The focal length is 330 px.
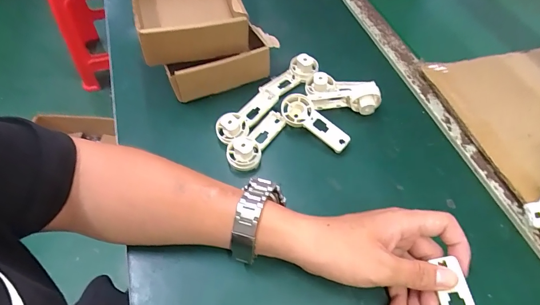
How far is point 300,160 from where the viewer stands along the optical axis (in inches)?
15.70

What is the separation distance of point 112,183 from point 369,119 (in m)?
0.310

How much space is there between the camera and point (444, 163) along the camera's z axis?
40.1 centimetres

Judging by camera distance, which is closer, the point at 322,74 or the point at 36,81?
the point at 322,74

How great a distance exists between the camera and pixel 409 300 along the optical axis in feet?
0.972

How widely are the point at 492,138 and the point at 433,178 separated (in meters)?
0.097

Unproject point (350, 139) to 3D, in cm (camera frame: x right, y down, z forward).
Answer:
(9.7, -1.6, 40.4)

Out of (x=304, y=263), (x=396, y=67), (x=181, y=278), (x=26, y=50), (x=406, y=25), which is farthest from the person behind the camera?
(x=26, y=50)

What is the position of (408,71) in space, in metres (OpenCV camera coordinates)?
(0.202, -0.117, 0.486)

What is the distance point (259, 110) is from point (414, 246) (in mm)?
239

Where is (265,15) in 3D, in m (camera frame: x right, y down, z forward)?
(-0.009, -0.276, 0.671)

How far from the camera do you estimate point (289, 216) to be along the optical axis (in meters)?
0.298

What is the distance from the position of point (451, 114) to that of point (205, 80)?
1.078ft

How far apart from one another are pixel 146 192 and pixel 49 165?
0.270 feet

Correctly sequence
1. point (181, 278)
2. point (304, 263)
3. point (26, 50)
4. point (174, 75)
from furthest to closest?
point (26, 50)
point (174, 75)
point (181, 278)
point (304, 263)

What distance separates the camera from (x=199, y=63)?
417 millimetres

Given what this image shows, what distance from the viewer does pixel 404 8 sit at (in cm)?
101.3

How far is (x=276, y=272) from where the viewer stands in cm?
31.8

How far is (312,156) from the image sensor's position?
15.85 inches

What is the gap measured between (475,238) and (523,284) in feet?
0.180

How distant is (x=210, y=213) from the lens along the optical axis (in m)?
0.303

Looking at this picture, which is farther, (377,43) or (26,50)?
(26,50)
